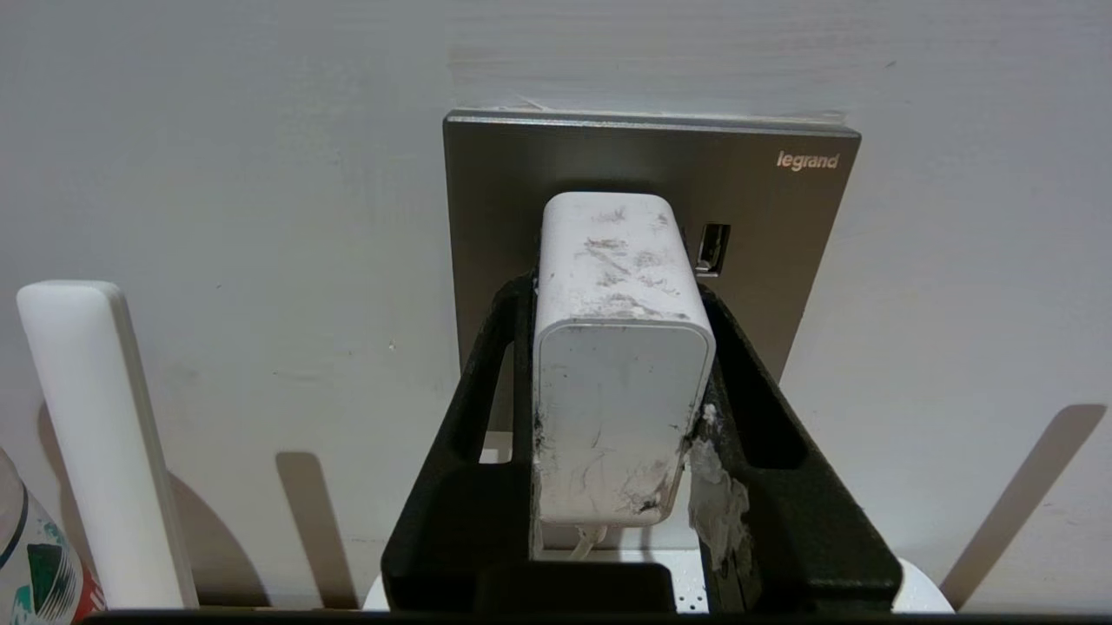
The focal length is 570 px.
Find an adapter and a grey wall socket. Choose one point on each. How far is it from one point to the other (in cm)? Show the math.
Adapter: at (621, 347), depth ≈ 9.6 cm
Grey wall socket: at (512, 190), depth ≈ 12.3 cm
Difference across the image ≈ 3.9 cm
Depth difference = 12.3 − 9.6 = 2.7 cm
Total distance = √(difference across the image² + depth difference²) = √(3.9² + 2.7²) = 4.7 cm
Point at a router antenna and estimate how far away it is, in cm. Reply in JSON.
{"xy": [96, 434], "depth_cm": 9.2}
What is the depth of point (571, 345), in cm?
9.5
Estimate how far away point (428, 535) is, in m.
0.069
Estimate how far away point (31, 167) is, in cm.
13.0
